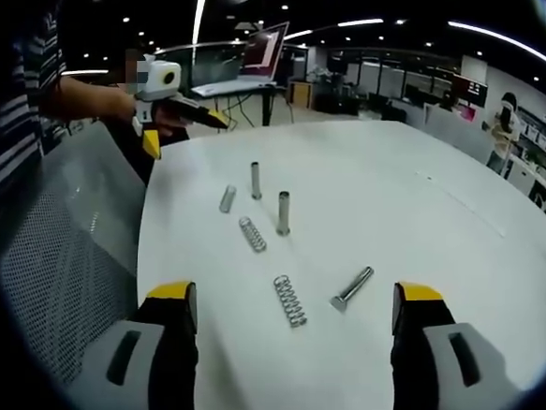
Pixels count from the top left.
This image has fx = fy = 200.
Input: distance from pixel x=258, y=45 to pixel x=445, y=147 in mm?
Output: 958
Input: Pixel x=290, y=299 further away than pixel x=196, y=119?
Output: No
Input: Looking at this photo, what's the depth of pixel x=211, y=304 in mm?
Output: 170
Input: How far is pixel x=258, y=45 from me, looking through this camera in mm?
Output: 620
